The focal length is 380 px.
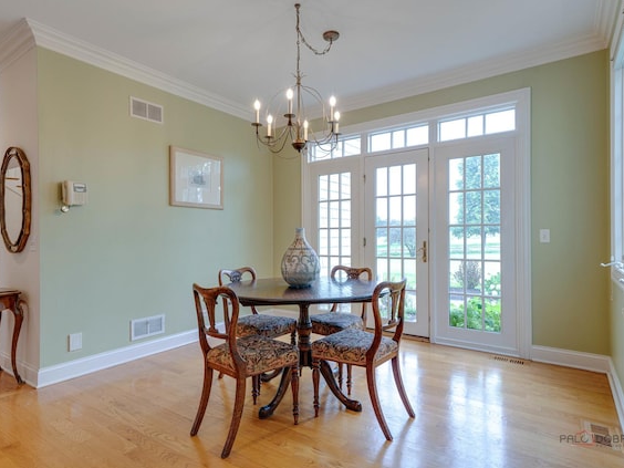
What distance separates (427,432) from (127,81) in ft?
12.0

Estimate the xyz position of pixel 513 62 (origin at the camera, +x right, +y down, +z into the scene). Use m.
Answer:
(1.79, -1.52, 3.34)

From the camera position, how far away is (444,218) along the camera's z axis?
3754 mm

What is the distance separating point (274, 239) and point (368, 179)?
5.13ft

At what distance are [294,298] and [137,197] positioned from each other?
2.17 m

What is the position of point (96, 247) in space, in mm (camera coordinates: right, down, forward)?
(-1822, 112, 3196)

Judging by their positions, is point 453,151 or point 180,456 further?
point 453,151

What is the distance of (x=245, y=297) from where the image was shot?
2158mm

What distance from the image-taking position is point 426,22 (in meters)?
2.77

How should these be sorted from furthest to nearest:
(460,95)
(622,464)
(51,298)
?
(460,95) → (51,298) → (622,464)

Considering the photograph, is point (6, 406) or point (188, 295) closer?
point (6, 406)

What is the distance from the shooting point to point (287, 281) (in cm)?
255

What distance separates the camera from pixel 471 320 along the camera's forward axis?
3638mm

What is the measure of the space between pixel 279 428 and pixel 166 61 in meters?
3.12

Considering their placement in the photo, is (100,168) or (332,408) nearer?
(332,408)

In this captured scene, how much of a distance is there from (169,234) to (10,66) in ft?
6.08

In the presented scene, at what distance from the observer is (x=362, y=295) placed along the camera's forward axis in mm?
2166

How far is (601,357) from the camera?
9.85 feet

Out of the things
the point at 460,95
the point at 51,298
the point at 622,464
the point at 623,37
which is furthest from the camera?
the point at 460,95

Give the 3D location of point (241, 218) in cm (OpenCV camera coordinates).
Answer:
(-86, -19, 463)

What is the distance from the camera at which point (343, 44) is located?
10.1 ft

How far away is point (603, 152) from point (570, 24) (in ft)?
3.28

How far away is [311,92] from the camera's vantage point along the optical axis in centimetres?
414
